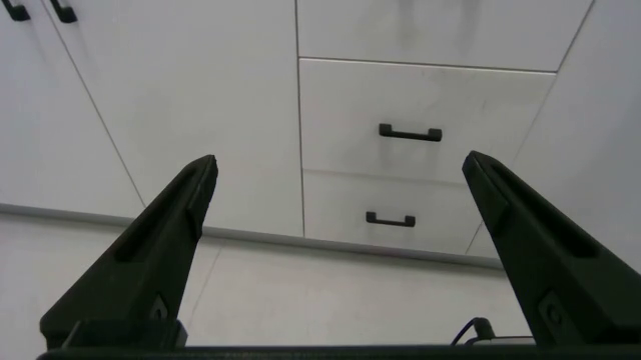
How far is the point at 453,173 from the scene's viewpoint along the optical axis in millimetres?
591

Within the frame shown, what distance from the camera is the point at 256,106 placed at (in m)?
0.55

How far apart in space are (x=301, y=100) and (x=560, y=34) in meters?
0.36

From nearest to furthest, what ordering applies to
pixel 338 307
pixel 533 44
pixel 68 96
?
pixel 533 44, pixel 68 96, pixel 338 307

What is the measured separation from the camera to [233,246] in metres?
0.85

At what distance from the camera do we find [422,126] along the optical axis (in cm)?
53.8

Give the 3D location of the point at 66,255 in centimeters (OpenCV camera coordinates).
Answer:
(-65.7, 18.4, 84.8)

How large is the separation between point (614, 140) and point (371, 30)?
42.3 cm

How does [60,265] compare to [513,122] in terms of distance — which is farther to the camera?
[60,265]

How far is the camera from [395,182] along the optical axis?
61.9cm

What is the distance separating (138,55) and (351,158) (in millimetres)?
386

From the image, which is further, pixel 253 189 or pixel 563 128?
pixel 253 189

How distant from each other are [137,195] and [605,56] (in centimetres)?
86.8

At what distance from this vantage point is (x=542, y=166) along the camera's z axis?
56.2cm

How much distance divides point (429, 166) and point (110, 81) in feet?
1.87

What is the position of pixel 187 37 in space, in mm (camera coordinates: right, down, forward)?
(-199, -221, 493)

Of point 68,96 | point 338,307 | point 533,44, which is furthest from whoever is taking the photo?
point 338,307

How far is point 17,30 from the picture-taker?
1.729 ft

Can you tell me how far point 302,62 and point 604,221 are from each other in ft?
2.08

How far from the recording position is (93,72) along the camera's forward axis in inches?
21.78

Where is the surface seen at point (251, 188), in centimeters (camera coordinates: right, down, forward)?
(-13.9, 0.8, 67.2)

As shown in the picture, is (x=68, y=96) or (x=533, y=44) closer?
(x=533, y=44)

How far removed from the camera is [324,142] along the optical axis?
0.58 m
